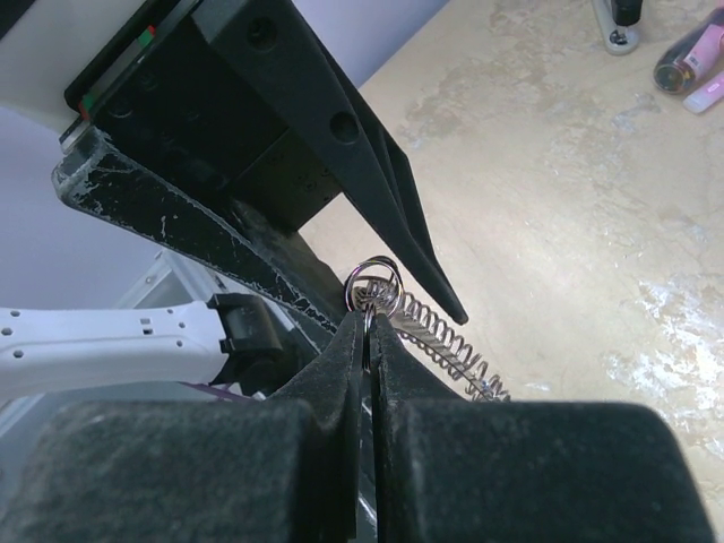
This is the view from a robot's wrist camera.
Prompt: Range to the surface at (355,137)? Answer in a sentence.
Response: The surface at (355,137) is at a depth of 13.1 cm.

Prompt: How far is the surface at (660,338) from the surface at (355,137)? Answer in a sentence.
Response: The actual distance between the surface at (660,338) and the surface at (355,137) is close to 42.3 cm.

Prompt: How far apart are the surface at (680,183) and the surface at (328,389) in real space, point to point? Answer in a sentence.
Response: The direct distance between the surface at (680,183) and the surface at (328,389) works out to 53.3 cm.

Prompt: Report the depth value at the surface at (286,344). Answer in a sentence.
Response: Along the camera's viewing axis, the surface at (286,344) is 52.3 cm out.

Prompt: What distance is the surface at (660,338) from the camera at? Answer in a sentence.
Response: Along the camera's viewing axis, the surface at (660,338) is 42.7 cm out.

